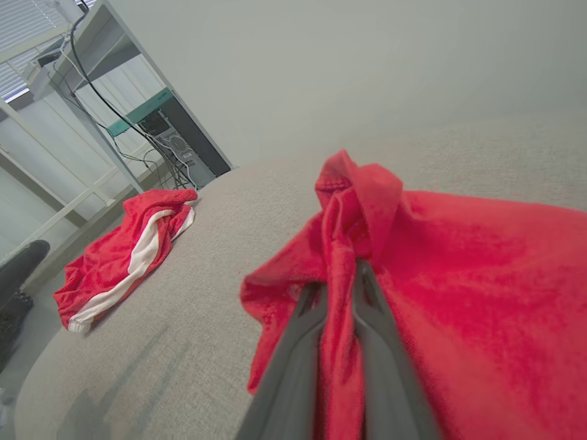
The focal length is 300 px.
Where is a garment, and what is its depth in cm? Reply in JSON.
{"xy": [108, 271], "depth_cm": 36.9}
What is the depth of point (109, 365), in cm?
27.0
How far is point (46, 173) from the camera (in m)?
1.86
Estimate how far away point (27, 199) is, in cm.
180.0
